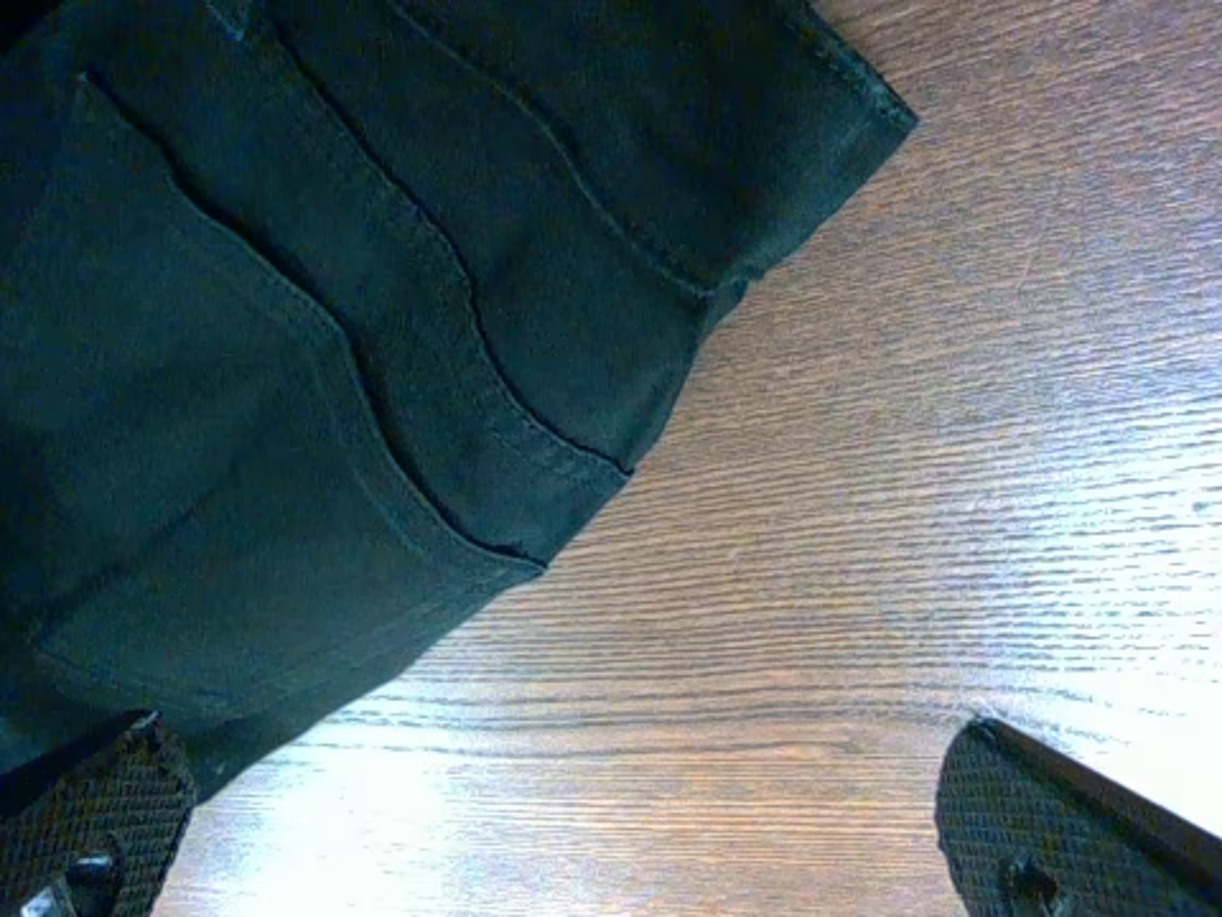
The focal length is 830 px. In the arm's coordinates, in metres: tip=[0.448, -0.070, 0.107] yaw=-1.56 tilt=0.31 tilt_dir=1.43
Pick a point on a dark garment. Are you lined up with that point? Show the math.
Dark garment: pixel (291, 276)
Going straight down, the gripper lands at: (711, 429)
Offset right in the image ≈ -0.096 m
Offset up in the image ≈ 0.035 m
Image right, in the arm's axes = (cos(yaw), sin(yaw)) = (cos(-1.56), sin(-1.56)) = (0.011, -1.000)
Image up, in the arm's axes = (-sin(yaw), cos(yaw)) = (1.000, 0.011)
Move = offset right · image right + offset up · image up = -0.096 · (0.011, -1.000) + 0.035 · (1.000, 0.011) = (0.034, 0.096) m
Target = tip + move = (0.448, -0.070) + (0.034, 0.096) = (0.482, 0.026) m
Distance to move = √(0.034² + 0.096²) = 0.102 m
Lined up (within 0.02 m)? 0.102 ≥ 0.02, so no
